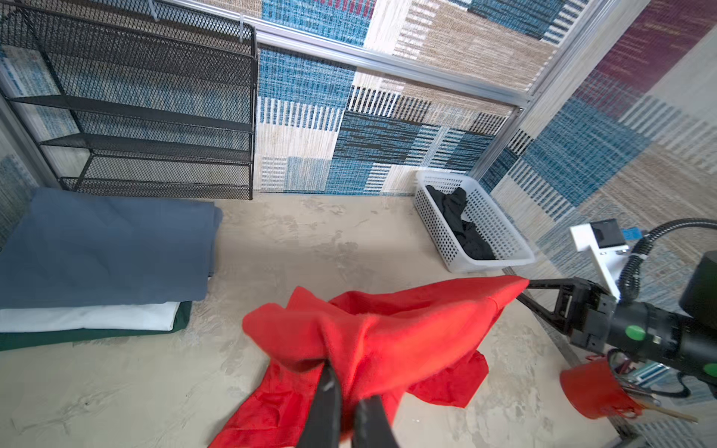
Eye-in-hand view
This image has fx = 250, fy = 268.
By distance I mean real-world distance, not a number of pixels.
dist point (617, 115) to point (393, 172)? Around 554 mm.
How far into the scene is point (113, 131), counting from the camera? Roughly 530 mm from the viewpoint.
Point (573, 65): less than 1000 mm from camera? yes
So how far away from us is point (406, 89) in this picture? 653 mm or so.
How far away does point (617, 115) sit from the point where this was shot? 589 mm.
I'd like to know the distance between point (318, 108) and point (97, 426). Somewhere around 659 mm.
Report the depth value at point (97, 426). Roughly 345 mm from the viewpoint.
